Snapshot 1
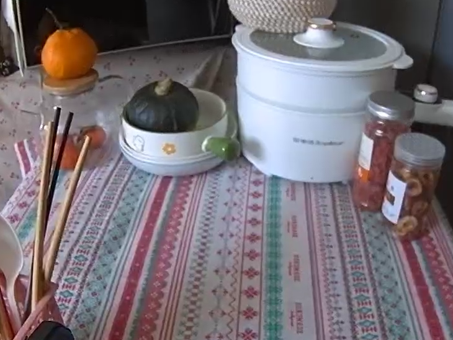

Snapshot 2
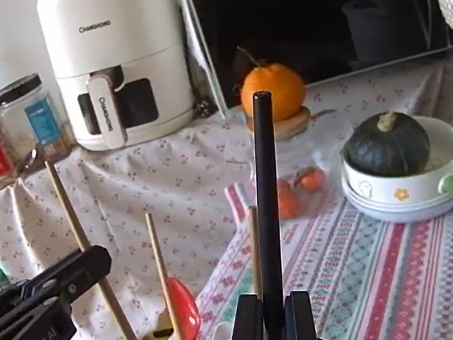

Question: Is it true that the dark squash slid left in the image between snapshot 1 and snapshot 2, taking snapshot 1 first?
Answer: No.

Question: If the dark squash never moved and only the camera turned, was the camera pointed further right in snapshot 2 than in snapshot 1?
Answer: No.

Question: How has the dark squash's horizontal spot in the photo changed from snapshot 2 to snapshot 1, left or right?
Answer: Left.

